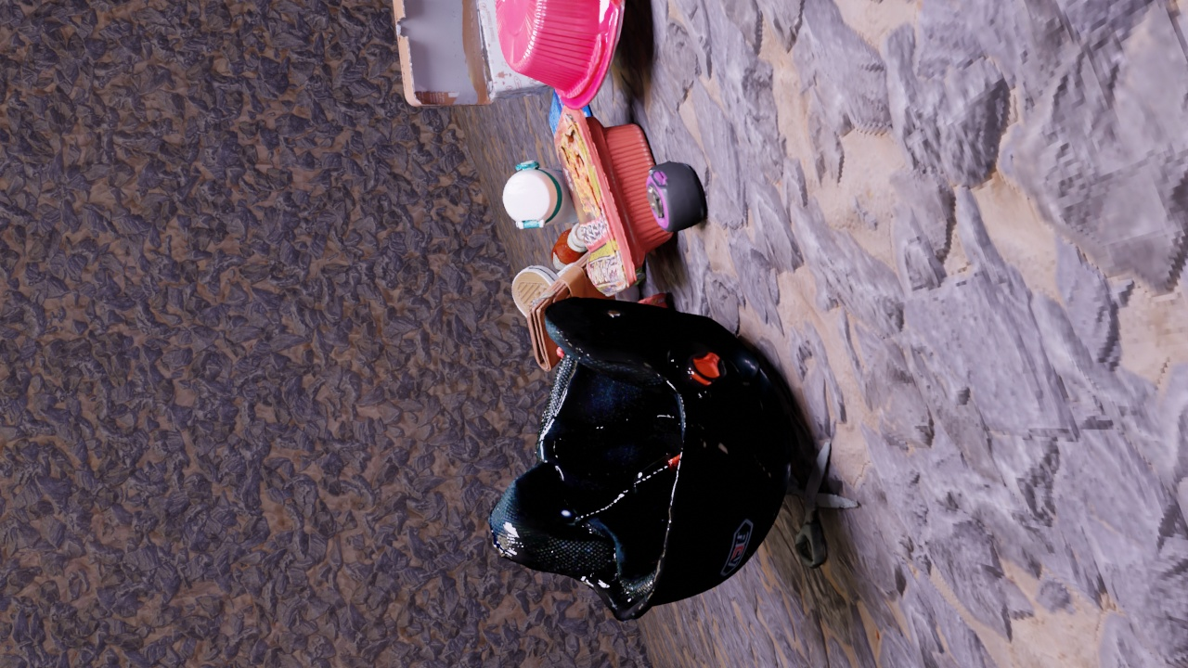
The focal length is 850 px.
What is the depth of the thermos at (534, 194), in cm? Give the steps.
Edges: (502, 196), (571, 196)
True size parallel to the image plane: about 8.1 cm
Apparent size = 571 - 502 = 69 px
Distance = focal length * true size / apparent size = 850 * 8.1 / 69 = 99.8 cm
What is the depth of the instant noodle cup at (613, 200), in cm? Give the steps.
Edges: (568, 108), (615, 294)
True size parallel to the image plane: about 19.5 cm
Apparent size = sqrt((615 - 568)^2 + (294 - 108)^2) = 192 px
Distance = focal length * true size / apparent size = 850 * 19.5 / 192 = 86.3 cm
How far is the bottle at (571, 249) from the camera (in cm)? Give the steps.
Edges: (551, 259), (584, 238)
True size parallel to the image plane: about 5.6 cm
Apparent size = sqrt((584 - 551)^2 + (259 - 238)^2) = 39 px
Distance = focal length * true size / apparent size = 850 * 5.6 / 39 = 122.1 cm
